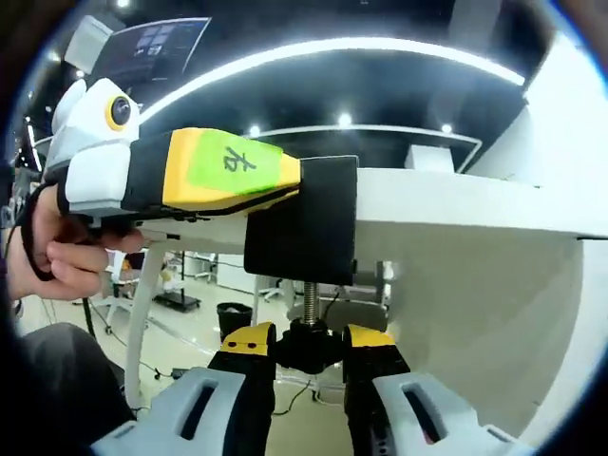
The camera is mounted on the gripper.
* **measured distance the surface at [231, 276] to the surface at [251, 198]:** 116.8 inches
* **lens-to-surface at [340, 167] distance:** 3.2 inches
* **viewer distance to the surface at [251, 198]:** 2.7 inches
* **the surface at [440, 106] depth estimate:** 81.7 inches
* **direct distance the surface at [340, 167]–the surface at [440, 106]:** 126.4 inches
